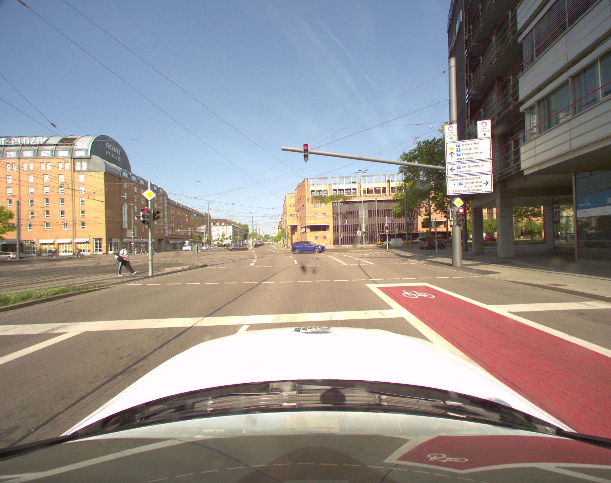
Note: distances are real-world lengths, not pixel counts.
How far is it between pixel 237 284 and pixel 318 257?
532 inches

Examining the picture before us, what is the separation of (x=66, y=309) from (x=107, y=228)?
64.9m

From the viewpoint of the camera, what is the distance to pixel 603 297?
5560mm

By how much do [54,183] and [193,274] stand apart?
228 feet

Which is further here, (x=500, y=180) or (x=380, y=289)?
(x=500, y=180)

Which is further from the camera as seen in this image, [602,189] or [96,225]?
[96,225]

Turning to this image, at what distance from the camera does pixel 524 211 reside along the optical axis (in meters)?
49.5

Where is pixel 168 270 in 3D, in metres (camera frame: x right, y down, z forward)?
(-8.76, 1.84, 14.18)

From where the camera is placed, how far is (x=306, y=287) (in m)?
7.67

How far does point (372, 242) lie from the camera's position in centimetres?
6436

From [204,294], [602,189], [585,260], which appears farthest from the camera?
[585,260]

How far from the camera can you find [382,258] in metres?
19.3

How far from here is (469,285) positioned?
295 inches

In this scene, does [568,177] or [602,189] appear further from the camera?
[568,177]

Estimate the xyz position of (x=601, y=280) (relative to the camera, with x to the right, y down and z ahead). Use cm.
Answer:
(894, 123, 701)

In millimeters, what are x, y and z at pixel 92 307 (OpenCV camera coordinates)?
(-5240, 1597, 5518)

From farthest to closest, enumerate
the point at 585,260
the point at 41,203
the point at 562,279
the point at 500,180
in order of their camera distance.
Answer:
the point at 41,203
the point at 500,180
the point at 585,260
the point at 562,279

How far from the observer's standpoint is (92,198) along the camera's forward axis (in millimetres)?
53303

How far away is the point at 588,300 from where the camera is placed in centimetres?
547

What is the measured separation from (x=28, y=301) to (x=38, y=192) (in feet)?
243

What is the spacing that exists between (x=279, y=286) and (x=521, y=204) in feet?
69.1

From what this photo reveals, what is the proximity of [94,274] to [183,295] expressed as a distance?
12219mm

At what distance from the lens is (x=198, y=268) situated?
46.3 ft
